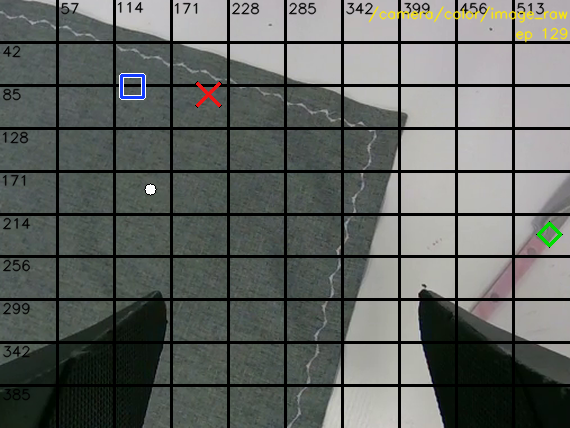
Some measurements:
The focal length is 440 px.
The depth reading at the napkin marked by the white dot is 359 millimetres.
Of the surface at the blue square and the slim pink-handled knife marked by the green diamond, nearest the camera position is the slim pink-handled knife marked by the green diamond.
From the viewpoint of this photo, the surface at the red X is 380 millimetres away.
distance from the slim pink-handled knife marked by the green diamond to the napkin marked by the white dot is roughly 317 millimetres
